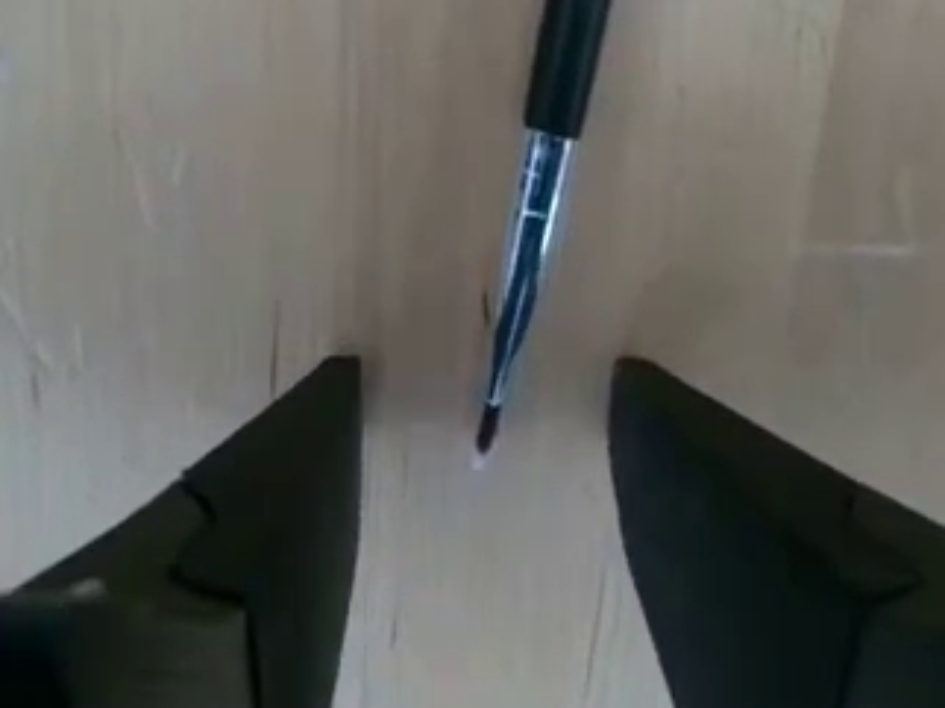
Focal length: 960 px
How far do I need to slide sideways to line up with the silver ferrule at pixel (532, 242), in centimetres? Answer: I'd say 0.1cm right.
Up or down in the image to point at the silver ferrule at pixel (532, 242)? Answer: In the picture, up.
